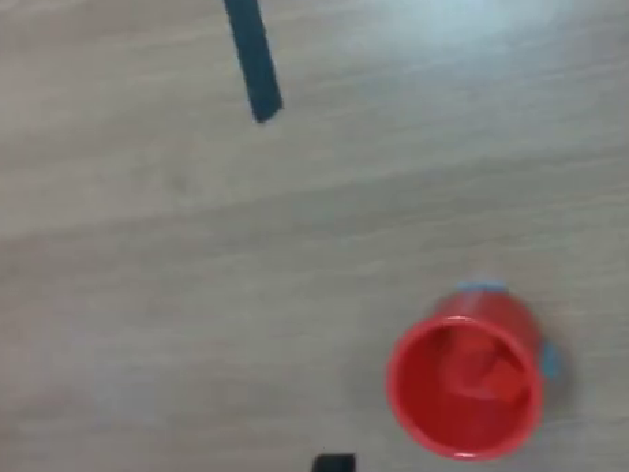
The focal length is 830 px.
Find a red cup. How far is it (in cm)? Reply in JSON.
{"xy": [465, 381], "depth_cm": 57.7}
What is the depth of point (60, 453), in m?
0.69
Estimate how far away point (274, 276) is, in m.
0.60
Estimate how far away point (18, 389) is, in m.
0.68
